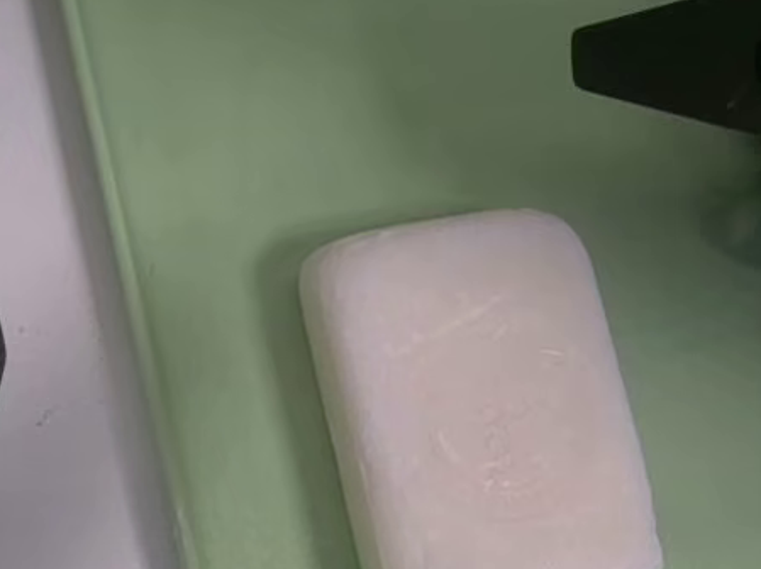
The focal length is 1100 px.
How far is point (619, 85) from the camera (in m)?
0.209
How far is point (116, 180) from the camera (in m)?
0.244
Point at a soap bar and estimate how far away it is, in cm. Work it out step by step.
Position in the image: (490, 456)
Edge pixels: (337, 457), (625, 391)
Size in the image = sqrt((625 - 337)**2 + (457 - 391)**2) = 295 px
Actual size ~ 6.2 cm
Depth = focal length * actual size / size in the image = 1100 * 6.2 / 295 = 23.1 cm
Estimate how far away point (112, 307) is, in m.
0.241
